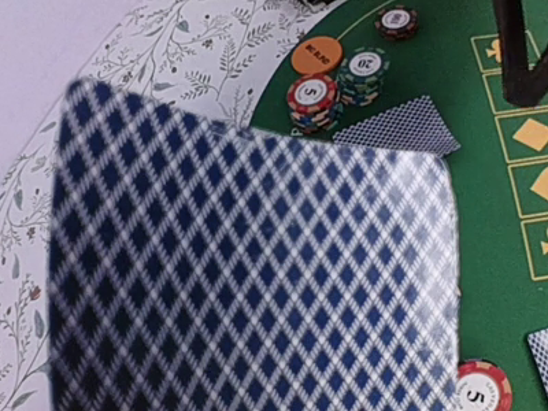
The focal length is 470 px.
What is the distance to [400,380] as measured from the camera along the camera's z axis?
64 mm

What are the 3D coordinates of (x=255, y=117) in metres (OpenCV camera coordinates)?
(-0.017, -0.079, 0.412)

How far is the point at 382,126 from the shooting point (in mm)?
353

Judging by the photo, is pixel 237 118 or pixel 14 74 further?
pixel 14 74

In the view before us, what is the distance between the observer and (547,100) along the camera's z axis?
0.32m

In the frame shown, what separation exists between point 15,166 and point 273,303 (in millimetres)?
571

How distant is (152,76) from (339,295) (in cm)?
48.6

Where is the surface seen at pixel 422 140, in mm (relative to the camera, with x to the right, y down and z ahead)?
(113, -49, 340)

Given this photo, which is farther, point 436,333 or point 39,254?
point 39,254

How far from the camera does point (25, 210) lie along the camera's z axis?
0.48 meters

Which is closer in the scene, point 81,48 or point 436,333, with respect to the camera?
point 436,333

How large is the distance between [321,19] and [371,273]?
0.43 meters

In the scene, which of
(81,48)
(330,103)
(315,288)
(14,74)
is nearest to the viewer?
(315,288)

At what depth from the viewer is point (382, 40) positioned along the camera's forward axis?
0.40 meters

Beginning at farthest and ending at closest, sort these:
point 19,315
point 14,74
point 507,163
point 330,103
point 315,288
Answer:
point 14,74 → point 19,315 → point 330,103 → point 507,163 → point 315,288

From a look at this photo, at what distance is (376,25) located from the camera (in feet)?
1.31

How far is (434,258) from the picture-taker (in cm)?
6.9

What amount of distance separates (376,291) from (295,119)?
0.32 m

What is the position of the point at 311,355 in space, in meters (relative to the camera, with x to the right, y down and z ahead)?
(0.005, 0.020, 0.060)

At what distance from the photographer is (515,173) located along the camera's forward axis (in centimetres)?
30.1

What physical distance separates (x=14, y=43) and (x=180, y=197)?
55.6 cm

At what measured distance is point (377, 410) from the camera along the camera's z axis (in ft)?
0.20

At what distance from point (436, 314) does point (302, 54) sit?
0.39 metres
